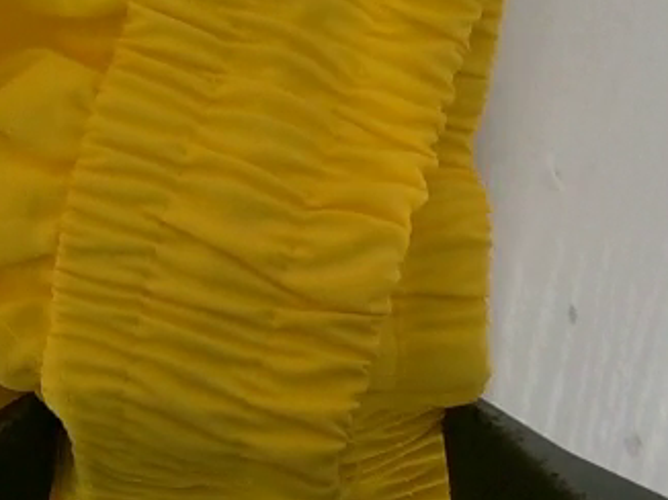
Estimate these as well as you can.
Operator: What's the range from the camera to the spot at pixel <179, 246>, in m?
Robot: 0.147 meters
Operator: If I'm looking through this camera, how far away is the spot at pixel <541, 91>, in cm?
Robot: 17.6 centimeters
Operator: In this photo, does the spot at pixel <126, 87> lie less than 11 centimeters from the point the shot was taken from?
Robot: No
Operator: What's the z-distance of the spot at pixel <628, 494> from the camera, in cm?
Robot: 10.9 centimeters
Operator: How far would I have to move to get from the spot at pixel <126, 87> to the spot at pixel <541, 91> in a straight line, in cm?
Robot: 8.3 centimeters
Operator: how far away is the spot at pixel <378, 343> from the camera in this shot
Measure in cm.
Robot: 15.8 centimeters
